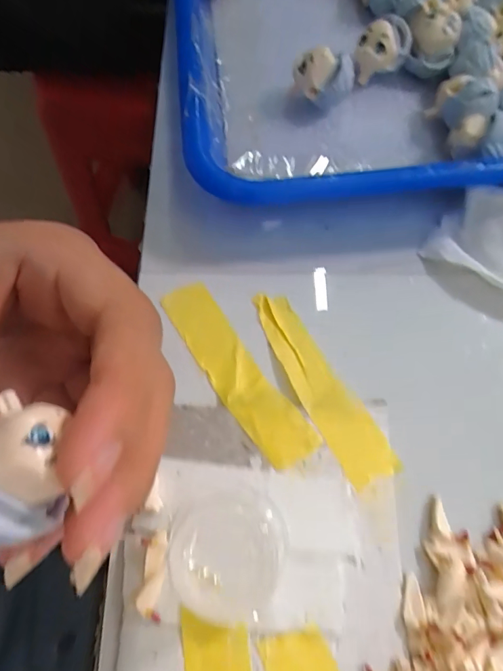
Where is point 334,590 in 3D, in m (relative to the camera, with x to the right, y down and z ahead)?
(0.027, 0.081, 0.133)

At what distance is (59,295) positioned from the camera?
0.360 feet

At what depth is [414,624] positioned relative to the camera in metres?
0.130

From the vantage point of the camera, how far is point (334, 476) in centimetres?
14.7

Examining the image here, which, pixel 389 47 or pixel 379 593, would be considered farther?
pixel 389 47

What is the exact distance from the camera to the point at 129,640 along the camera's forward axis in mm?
128

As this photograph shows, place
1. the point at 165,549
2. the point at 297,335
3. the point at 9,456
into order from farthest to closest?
the point at 297,335, the point at 165,549, the point at 9,456

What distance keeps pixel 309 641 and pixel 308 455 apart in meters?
0.055

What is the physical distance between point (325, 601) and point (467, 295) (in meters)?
0.132

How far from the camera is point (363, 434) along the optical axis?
0.151 m

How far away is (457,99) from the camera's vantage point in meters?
0.190

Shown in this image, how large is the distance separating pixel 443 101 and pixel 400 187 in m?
0.062

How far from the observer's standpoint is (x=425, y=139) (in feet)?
0.664

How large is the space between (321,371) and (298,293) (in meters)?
0.041

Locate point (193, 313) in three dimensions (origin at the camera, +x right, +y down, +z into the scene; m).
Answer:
(-0.024, -0.009, 0.172)

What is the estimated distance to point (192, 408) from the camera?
156 mm

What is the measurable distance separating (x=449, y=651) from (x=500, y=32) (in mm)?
269

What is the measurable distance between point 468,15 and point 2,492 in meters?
0.267

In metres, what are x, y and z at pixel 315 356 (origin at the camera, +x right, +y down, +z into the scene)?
(0.025, 0.008, 0.164)

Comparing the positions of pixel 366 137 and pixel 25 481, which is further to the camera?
pixel 366 137

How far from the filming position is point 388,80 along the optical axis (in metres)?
0.214

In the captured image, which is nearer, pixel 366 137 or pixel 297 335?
pixel 297 335

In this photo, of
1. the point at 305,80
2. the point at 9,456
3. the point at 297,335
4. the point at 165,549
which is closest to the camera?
the point at 9,456
